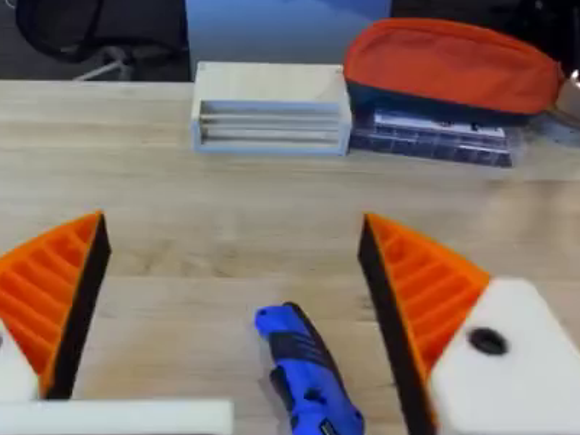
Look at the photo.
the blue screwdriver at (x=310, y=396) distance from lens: 42 centimeters
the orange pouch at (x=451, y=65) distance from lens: 61 centimeters
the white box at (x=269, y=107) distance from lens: 62 centimeters
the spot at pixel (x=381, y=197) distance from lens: 61 centimeters
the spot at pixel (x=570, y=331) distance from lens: 52 centimeters
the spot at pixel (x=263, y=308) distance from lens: 47 centimeters
